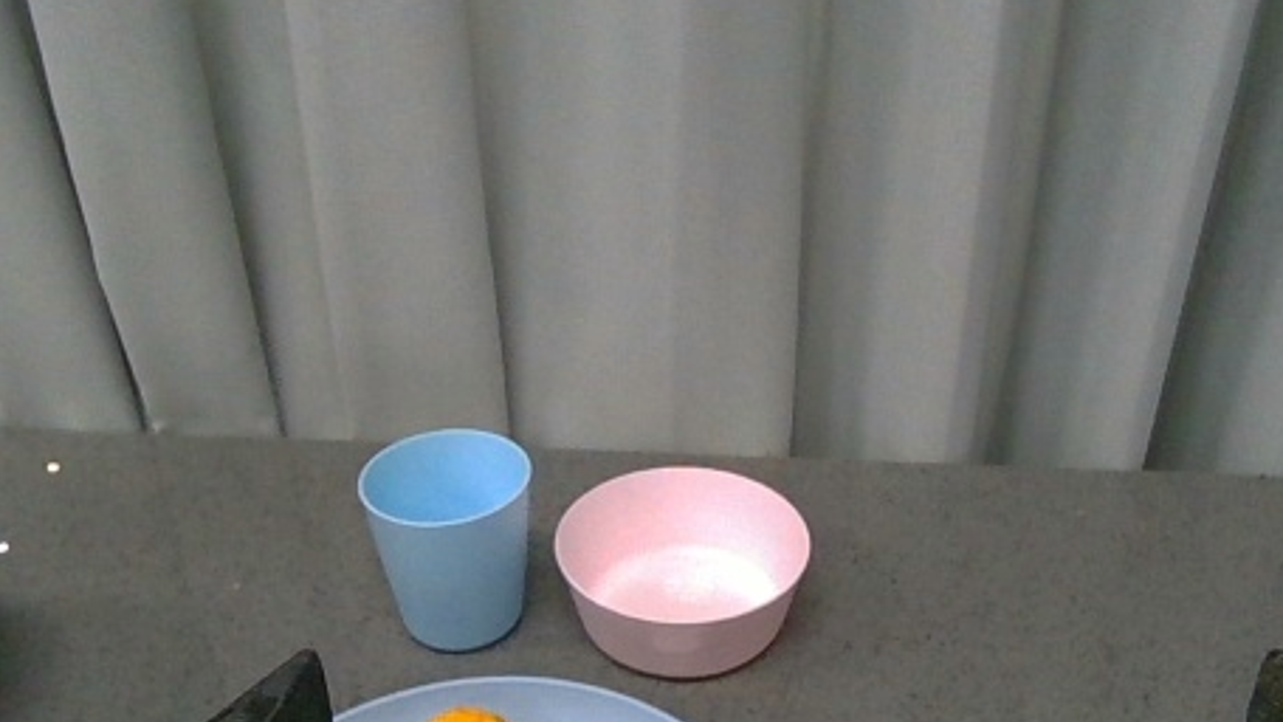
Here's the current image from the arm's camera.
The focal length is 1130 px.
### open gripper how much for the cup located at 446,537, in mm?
67 mm.

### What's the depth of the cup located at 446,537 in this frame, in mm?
485 mm.

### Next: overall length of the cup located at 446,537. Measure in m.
0.105 m.

